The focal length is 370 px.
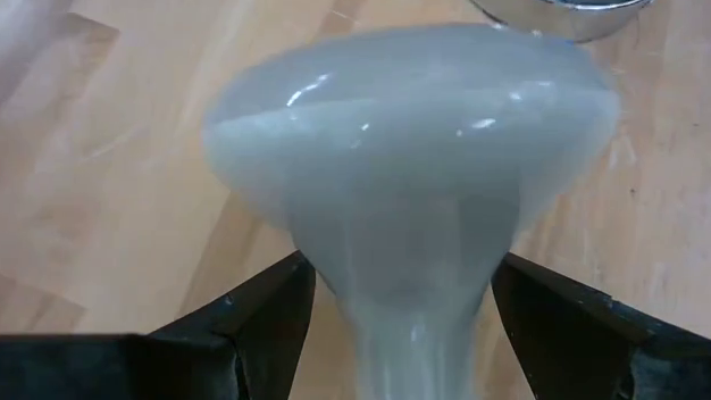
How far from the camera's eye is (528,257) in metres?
0.14

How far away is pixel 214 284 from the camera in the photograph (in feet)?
0.42

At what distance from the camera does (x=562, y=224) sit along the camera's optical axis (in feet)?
0.47

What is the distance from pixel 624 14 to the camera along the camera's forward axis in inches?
6.17

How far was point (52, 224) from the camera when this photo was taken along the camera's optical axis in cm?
13.2

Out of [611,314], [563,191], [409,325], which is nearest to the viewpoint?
[611,314]

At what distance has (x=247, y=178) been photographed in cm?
14.3

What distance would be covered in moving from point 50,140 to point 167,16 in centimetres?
6.8

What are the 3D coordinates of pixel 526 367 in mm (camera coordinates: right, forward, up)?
(40, 85, -39)

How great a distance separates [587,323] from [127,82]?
171mm

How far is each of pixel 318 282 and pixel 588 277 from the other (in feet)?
0.33

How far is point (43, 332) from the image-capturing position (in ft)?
0.40

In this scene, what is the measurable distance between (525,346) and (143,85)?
6.33 inches

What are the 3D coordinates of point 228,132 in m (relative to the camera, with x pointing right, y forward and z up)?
(-0.051, 0.147, 0.027)

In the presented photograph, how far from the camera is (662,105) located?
0.16 meters

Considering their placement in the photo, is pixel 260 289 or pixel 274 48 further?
pixel 274 48

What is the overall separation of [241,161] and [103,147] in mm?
52

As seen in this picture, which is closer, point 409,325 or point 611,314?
point 611,314

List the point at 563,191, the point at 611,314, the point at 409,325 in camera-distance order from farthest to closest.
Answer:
the point at 563,191 > the point at 409,325 > the point at 611,314

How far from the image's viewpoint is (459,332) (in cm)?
12.5

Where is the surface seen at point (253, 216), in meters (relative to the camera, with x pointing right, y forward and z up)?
(-0.038, 0.136, -0.006)

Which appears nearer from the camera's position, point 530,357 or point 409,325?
point 530,357

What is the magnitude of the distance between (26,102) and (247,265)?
109 mm
